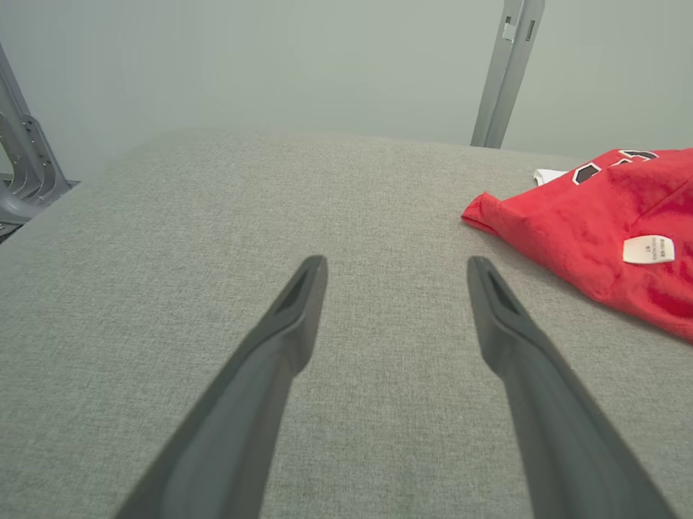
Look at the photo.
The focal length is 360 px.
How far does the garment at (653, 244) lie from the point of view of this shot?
23 cm
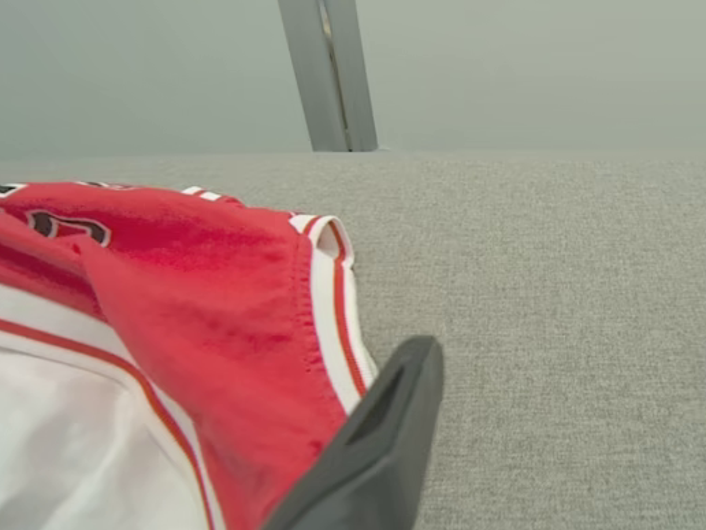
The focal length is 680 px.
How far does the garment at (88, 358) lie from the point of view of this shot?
24 cm
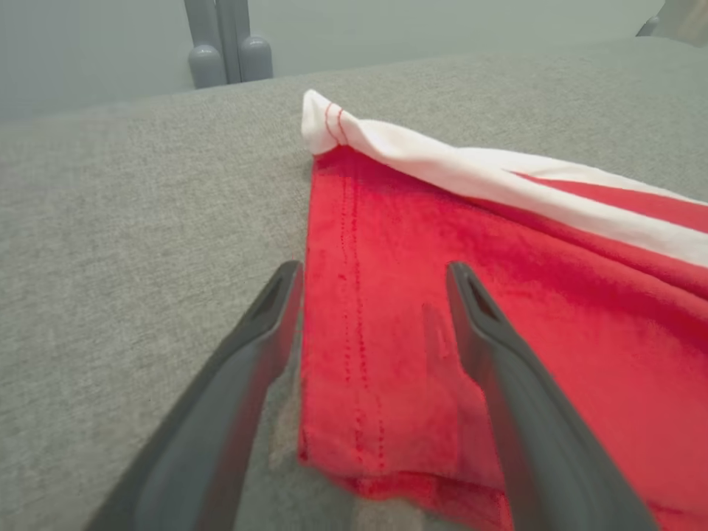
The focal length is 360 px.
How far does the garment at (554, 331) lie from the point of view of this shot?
13 cm
